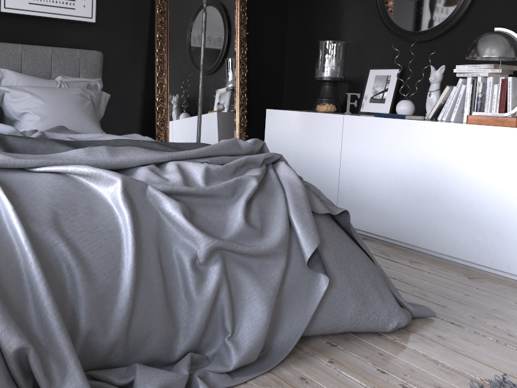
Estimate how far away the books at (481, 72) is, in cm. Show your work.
Edges: (453, 71), (516, 70)
Real size ≈ 42.7 cm
Size in pixels = √((516 − 453)² + (71 − 70)²) = 63 px
Focal length ≈ 570 px
Distance = focal length × real size ÷ size in pixels = 570 × 42.7 ÷ 63 = 386.3 cm
